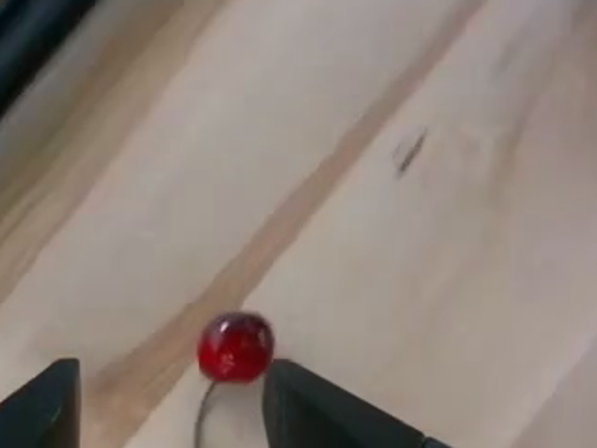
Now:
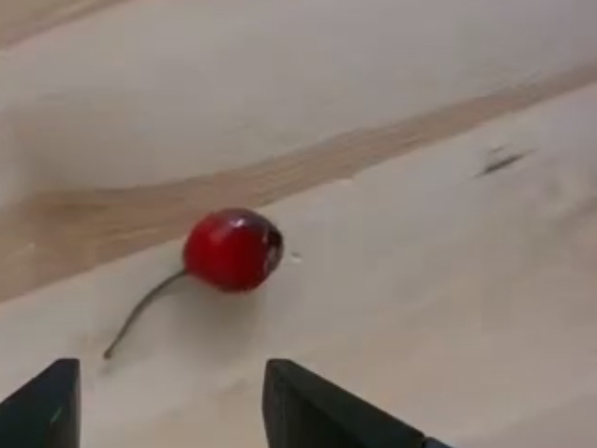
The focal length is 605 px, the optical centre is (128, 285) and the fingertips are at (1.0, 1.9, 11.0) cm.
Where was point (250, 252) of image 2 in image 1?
[246, 342]
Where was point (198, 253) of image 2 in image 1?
[210, 364]
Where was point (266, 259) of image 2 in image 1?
[261, 340]
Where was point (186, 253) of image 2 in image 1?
[203, 368]
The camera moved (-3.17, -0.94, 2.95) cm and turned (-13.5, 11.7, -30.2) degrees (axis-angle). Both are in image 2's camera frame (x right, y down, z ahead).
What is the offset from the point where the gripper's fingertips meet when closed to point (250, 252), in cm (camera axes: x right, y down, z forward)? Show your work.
Same point in image 1: (246, 342)
Lens distortion: small
With the camera's turn undone = (246, 342) rotated by (13.5, -11.7, 30.2) degrees = (119, 224)
Disparity in x = 119 − 250 = -131 px
Pixels from centre = 119 − 128 = -9 px
Depth = (focal length × move right − pixels from centre × move ahead) ÷ disparity = (605 × (-3.17) − (-9) × 2.95) ÷ (-131) = (-1917.85 − (-26.55)) ÷ (-131) = -1891.3 ÷ (-131) = 14.4 cm
Right of the camera = (x − centre x) × depth ÷ focal length = (250 − 128) × 14.4 ÷ 605 = 2.9 cm
Down from the camera = (y − centre y) × depth ÷ focal length = (252 − 285) × 14.4 ÷ 605 = -0.8 cm
Offset = (right, down, depth) − fingertips = (2.9, -0.8, 14.4) − (1.0, 1.9, 11.0) = (1.9, -2.7, 3.4) cm
Is that point where the fingertips would close? no
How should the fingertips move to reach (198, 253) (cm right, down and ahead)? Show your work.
Same point in image 1: (210, 364)
Lens distortion: small
With the camera's turn undone = (210, 364) rotated by (13.5, -11.7, 30.2) degrees = (77, 225)
Disparity in x = 77 − 198 = -121 px
Pixels from centre = 77 − 128 = -51 px
Depth = (focal length × move right − pixels from centre × move ahead) ÷ disparity = (605 × (-3.17) − (-51) × 2.95) ÷ (-121) = (-1917.85 − (-150.45)) ÷ (-121) = -1767.4 ÷ (-121) = 14.6 cm
Right of the camera = (x − centre x) × depth ÷ focal length = (198 − 128) × 14.6 ÷ 605 = 1.7 cm
Down from the camera = (y − centre y) × depth ÷ focal length = (253 − 285) × 14.6 ÷ 605 = -0.8 cm
Offset = (right, down, depth) − fingertips = (1.7, -0.8, 14.6) − (1.0, 1.9, 11.0) = (0.7, -2.7, 3.6) cm
Is that point where the fingertips would close? no
